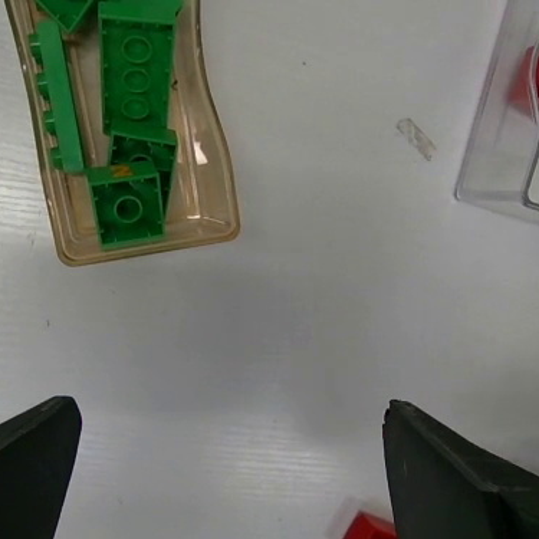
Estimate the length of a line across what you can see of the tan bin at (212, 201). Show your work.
Actual size ≈ 9.3 cm
Edge pixels: (34, 137), (212, 101)
Apparent size = √((212 - 34)² + (137 - 101)²) = 182 px
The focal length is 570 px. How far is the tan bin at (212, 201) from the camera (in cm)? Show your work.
Distance from the camera = focal length × actual size / apparent size = 570 × 9.3 / 182 = 29.1 cm
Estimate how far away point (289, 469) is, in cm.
36.7
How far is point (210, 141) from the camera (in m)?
0.303
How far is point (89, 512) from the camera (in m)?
0.338
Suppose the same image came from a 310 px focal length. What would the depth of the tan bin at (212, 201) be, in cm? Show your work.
Distance from the camera = focal length × actual size / apparent size = 310 × 9.3 / 182 = 15.8 cm
